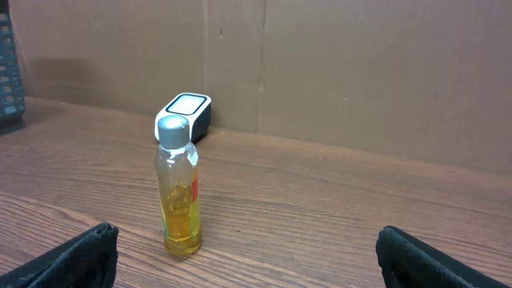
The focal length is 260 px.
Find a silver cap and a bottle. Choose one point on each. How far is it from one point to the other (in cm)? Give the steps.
Silver cap: pixel (173, 124), depth ≈ 25.4 cm
Bottle: pixel (177, 159), depth ≈ 26.3 cm
Difference across the image ≈ 3.5 cm
Depth difference = 26.3 - 25.4 = 0.9 cm
Straight-line distance = √(difference across the image² + depth difference²) = √(3.5² + 0.9²) = 3.6 cm
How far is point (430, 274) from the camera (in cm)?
6.8
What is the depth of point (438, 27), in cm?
47.8
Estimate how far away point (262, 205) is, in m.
0.402
